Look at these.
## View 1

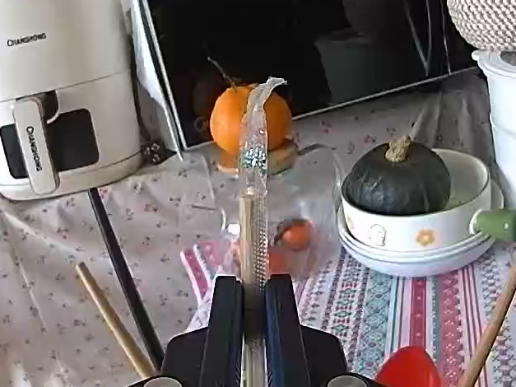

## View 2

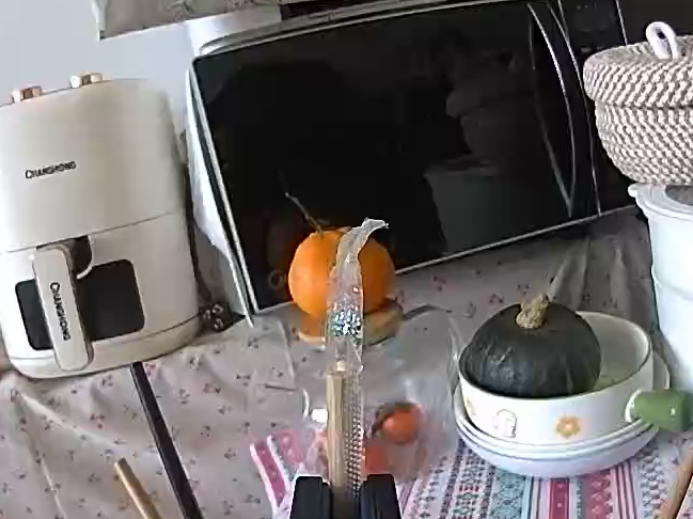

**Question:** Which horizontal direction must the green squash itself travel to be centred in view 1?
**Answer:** left

